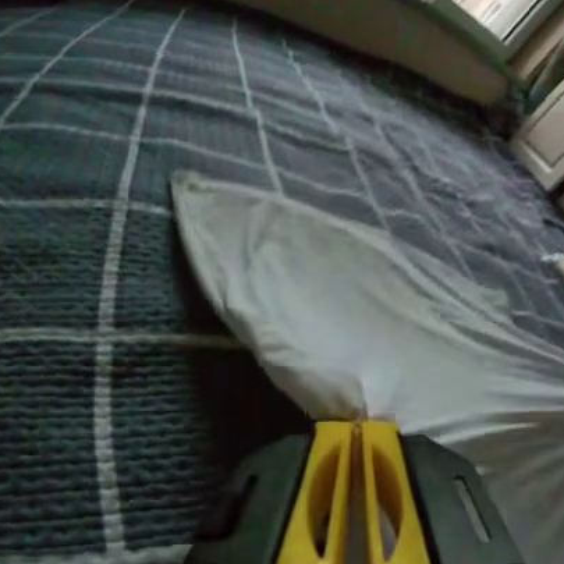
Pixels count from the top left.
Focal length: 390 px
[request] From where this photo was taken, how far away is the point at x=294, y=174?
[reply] 67.6 cm.
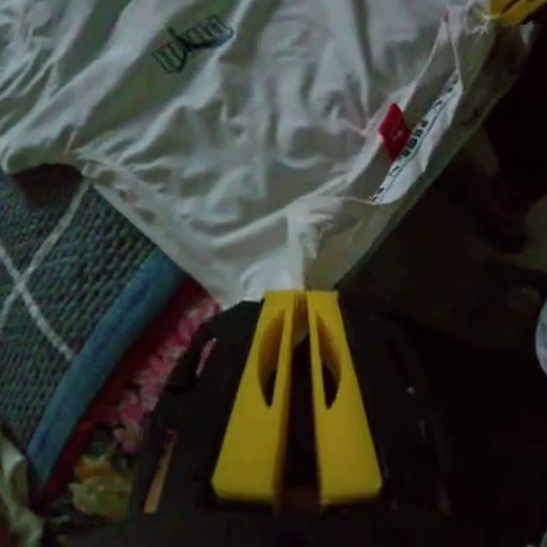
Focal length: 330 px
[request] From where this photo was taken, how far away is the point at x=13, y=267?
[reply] 31.6 cm.
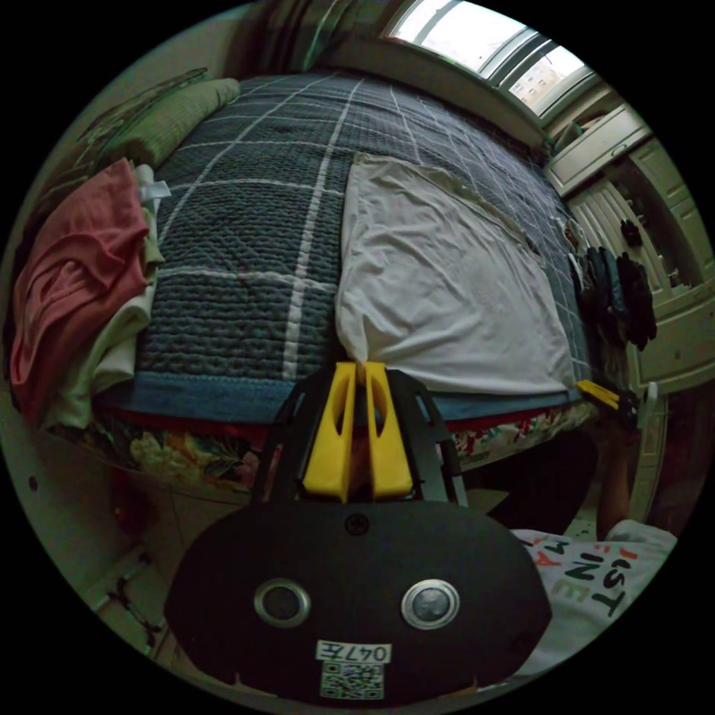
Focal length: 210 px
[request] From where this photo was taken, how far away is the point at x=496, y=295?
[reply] 33.5 cm.
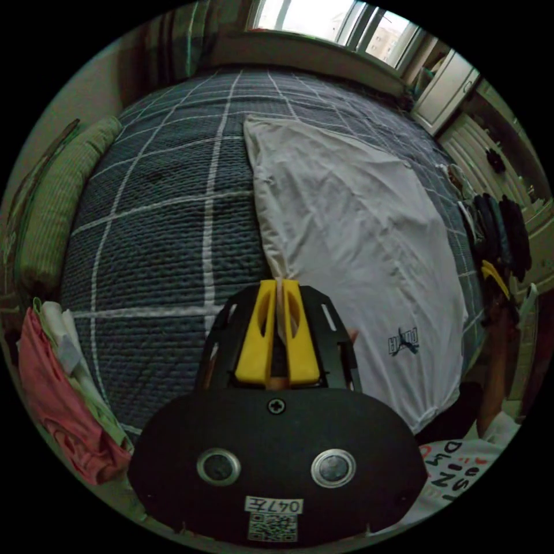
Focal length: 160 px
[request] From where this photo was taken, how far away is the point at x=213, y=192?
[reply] 23.5 cm.
